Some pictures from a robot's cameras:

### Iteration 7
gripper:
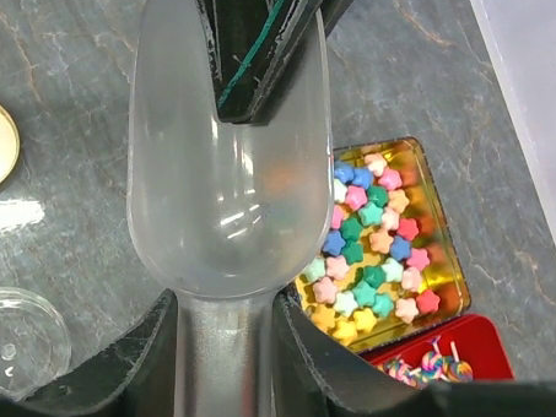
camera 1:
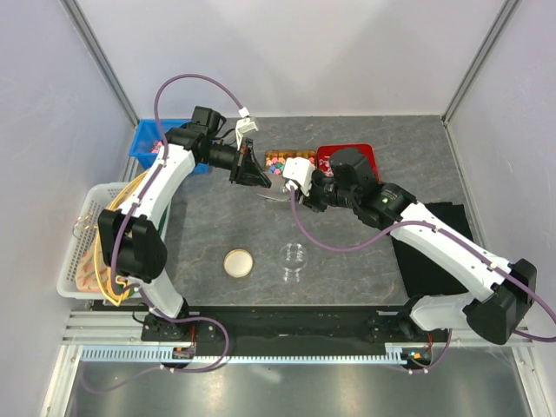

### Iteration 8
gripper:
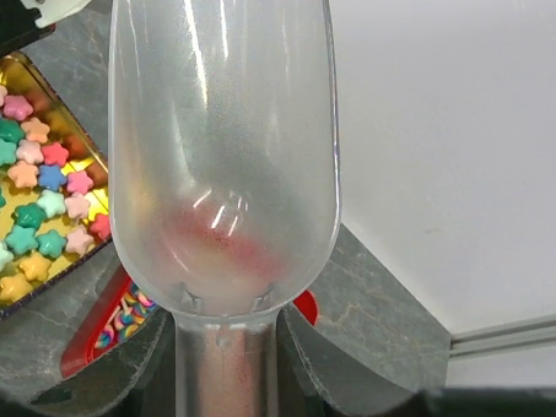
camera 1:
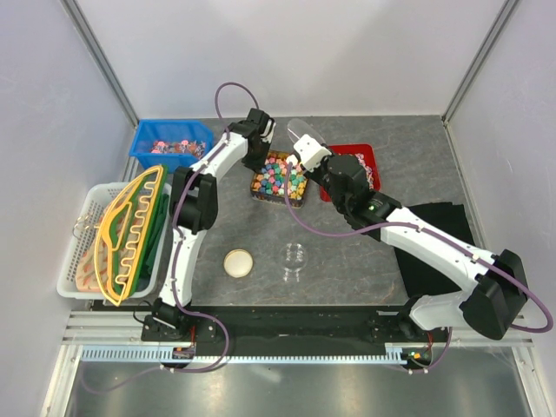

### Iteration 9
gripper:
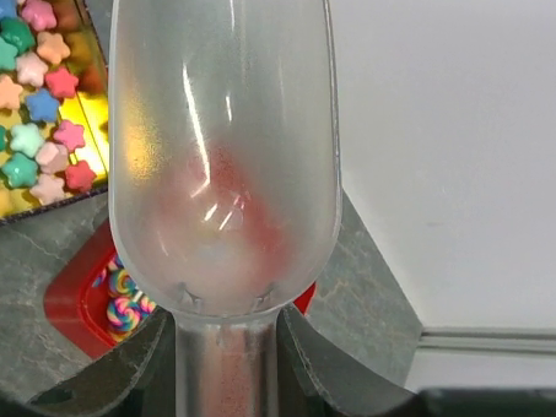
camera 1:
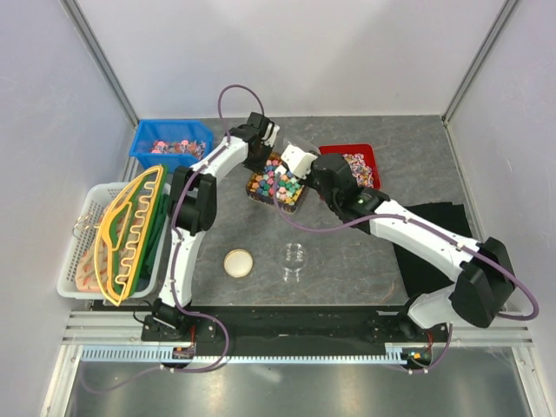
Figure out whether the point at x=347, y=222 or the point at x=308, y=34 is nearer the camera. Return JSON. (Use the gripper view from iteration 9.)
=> {"result": "point at x=308, y=34"}
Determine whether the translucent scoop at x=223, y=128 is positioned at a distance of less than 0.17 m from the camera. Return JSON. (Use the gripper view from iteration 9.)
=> {"result": true}
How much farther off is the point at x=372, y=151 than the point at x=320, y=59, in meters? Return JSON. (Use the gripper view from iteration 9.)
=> {"result_m": 0.468}
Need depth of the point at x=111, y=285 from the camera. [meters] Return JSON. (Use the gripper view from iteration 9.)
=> {"result_m": 0.351}
